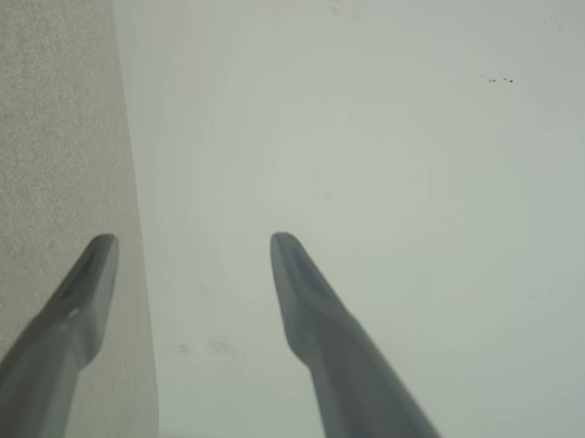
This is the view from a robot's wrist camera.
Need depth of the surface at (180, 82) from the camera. About 0.576 metres.
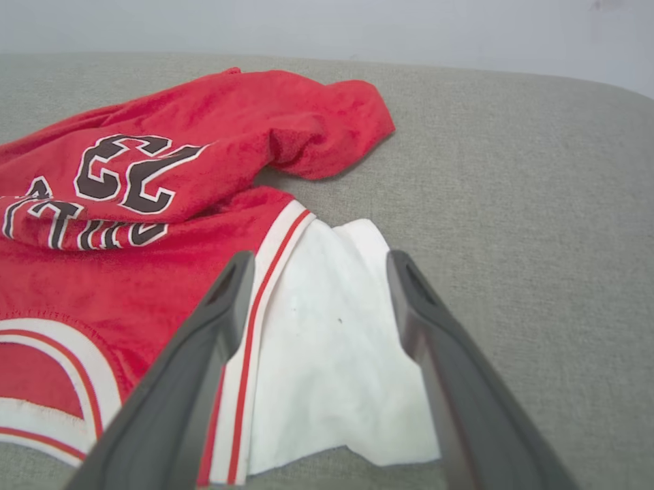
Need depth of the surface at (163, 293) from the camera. About 0.195 metres.
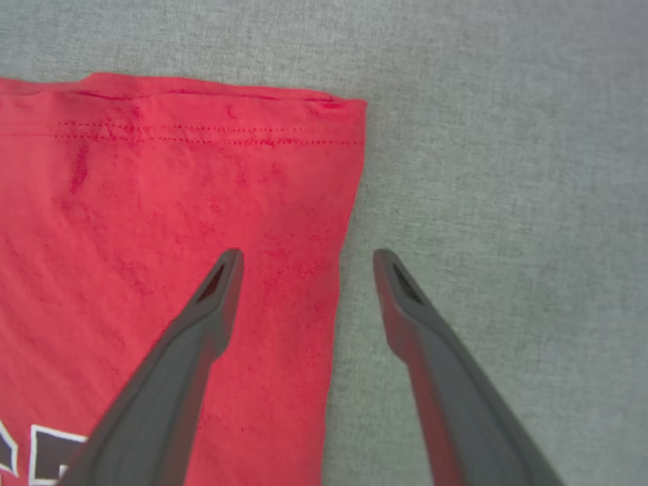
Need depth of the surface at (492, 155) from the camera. About 0.144 metres.
